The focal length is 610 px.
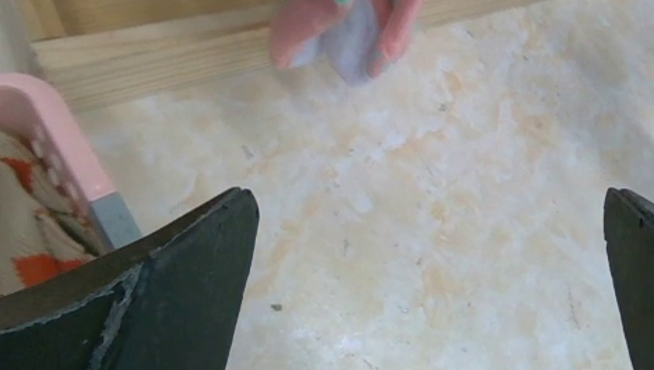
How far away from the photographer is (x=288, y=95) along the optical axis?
40.3 centimetres

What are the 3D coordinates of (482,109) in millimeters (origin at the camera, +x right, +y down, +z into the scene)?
(121, -59, 457)

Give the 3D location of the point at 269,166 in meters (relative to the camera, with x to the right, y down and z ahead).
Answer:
(-0.034, -0.012, 0.379)

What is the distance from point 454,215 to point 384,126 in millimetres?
78

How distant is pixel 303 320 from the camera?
1.146 feet

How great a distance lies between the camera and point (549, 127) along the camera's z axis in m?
0.474

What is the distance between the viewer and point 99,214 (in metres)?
0.253

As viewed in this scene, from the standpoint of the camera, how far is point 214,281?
0.129 meters

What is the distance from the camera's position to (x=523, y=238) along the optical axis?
42.2cm

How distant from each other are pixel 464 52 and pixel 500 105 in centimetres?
5.3

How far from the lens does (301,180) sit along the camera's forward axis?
0.382 metres

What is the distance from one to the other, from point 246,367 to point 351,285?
2.90 inches

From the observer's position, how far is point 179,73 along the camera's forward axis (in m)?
0.361

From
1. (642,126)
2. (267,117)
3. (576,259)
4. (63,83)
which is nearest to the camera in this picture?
(63,83)

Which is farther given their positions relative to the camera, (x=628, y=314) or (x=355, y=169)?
(x=355, y=169)

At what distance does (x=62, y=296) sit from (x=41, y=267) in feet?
0.627

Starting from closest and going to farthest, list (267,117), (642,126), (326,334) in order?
(326,334) → (267,117) → (642,126)

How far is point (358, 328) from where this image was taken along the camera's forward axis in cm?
35.8

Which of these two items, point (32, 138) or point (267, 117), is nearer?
point (32, 138)

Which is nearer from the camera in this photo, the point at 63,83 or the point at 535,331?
the point at 63,83

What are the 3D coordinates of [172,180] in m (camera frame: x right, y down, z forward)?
(-0.084, -0.003, 0.356)

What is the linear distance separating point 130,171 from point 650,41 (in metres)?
0.513

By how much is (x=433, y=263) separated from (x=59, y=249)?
217 mm
